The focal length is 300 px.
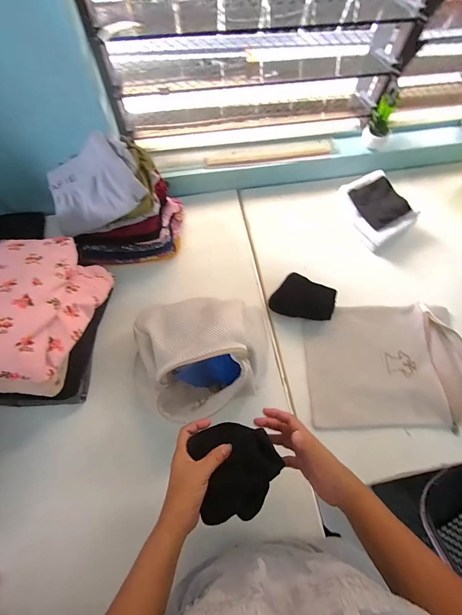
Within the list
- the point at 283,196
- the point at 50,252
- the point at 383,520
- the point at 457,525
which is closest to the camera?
the point at 383,520

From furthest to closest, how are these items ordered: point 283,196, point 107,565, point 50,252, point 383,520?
point 283,196 → point 107,565 → point 50,252 → point 383,520

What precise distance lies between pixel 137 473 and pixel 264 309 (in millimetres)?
456

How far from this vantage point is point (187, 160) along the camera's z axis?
69.9cm

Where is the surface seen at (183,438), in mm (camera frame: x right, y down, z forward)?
(-68, 186, 420)

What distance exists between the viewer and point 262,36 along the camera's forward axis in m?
0.597

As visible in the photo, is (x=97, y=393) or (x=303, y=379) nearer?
(x=303, y=379)

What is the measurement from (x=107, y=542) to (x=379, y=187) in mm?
964

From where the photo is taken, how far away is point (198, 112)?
2.316 feet

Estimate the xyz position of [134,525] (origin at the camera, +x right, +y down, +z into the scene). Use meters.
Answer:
(-0.199, 0.448, 0.608)

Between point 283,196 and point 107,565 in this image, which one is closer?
point 107,565

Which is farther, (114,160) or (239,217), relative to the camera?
(239,217)

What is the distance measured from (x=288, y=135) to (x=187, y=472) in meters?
0.756

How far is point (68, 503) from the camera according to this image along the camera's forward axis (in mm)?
576

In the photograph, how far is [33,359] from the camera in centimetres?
40.8

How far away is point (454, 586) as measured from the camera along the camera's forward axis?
30.0 centimetres

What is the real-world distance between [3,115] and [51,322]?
39.3 centimetres

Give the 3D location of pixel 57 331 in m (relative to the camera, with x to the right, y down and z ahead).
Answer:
(-0.266, 0.037, 0.453)

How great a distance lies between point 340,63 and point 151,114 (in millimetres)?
552

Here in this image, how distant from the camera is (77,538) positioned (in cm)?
56.1

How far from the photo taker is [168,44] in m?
0.581

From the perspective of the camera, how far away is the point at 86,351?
549 mm

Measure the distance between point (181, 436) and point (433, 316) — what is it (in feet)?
1.840
